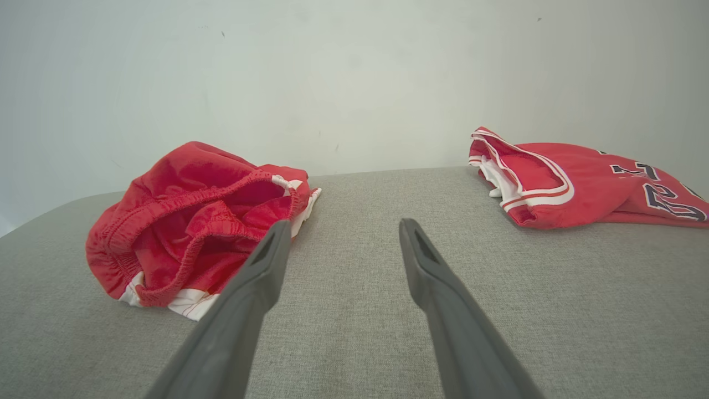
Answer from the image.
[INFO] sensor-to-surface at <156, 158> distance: 659 millimetres
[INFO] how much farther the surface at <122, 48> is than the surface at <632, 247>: 305 millimetres
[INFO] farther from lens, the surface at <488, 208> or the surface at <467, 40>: The surface at <467, 40>
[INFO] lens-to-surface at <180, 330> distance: 211 millimetres
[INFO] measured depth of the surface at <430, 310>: 78 millimetres
